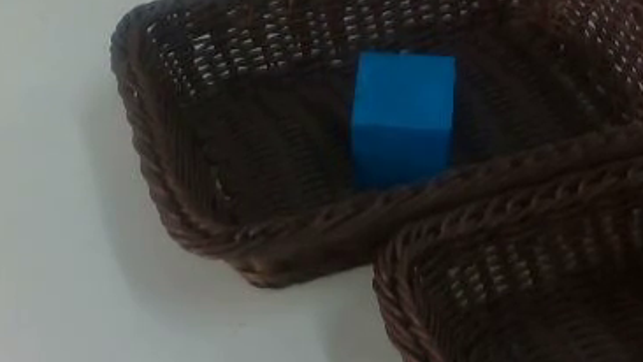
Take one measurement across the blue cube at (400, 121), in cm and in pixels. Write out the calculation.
Real size ≈ 4.9 cm
Opposite edges: (351, 119), (451, 125)
Apparent size = √((451 - 351)² + (125 - 119)²) = 100 px
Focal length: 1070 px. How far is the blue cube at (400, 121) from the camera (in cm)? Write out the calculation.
Depth = focal length · real size / apparent size = 1070 · 4.9 / 100 = 52.4 cm
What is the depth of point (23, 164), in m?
0.621
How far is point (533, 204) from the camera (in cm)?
49.3
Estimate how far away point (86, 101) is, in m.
0.654
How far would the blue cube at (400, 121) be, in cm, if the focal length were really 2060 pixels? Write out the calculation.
Depth = focal length · real size / apparent size = 2060 · 4.9 / 100 = 100.9 cm
